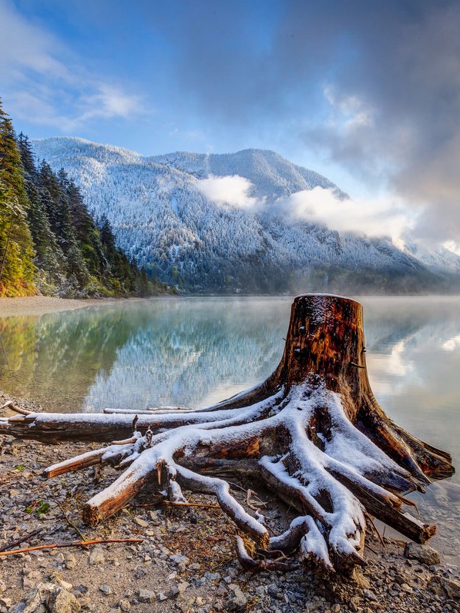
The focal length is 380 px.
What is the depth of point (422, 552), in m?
3.988
